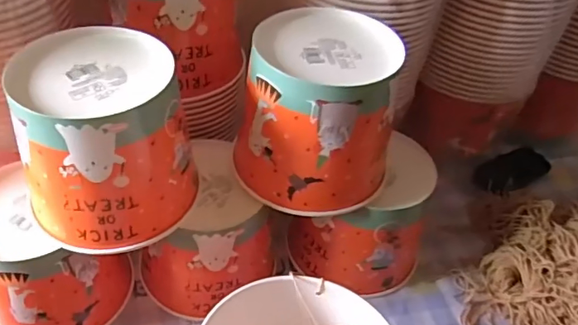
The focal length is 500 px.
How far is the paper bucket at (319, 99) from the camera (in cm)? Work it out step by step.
Edge pixels: (319, 7), (319, 216)
Real span ≈ 19.8 cm
Apparent span = 216 − 7 = 209 px
Distance = focal length × real span ÷ apparent span = 500 × 19.8 ÷ 209 = 47.4 cm
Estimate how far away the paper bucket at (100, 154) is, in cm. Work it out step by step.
Edge pixels: (80, 27), (125, 252)
Real span ≈ 20.2 cm
Apparent span = √((125 − 80)² + (252 − 27)²) = 229 px
Distance = focal length × real span ÷ apparent span = 500 × 20.2 ÷ 229 = 44.1 cm
